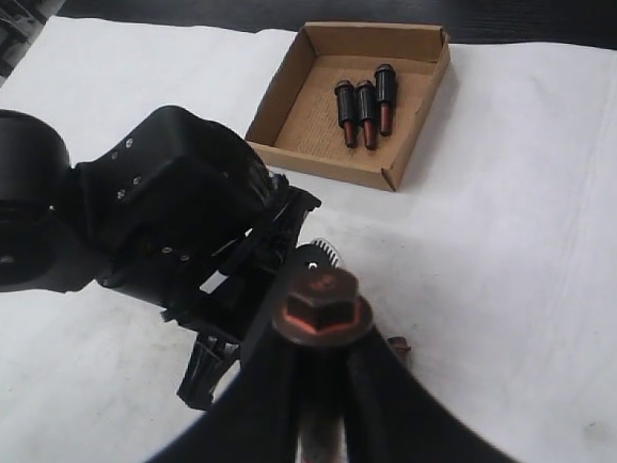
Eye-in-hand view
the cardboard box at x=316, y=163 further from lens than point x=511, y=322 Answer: yes
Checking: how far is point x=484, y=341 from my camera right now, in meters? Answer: 0.383
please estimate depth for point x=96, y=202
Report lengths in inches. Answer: 10.2
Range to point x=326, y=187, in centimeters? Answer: 49.5
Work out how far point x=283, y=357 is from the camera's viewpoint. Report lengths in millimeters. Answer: 96
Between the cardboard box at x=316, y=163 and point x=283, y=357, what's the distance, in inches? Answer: 15.1
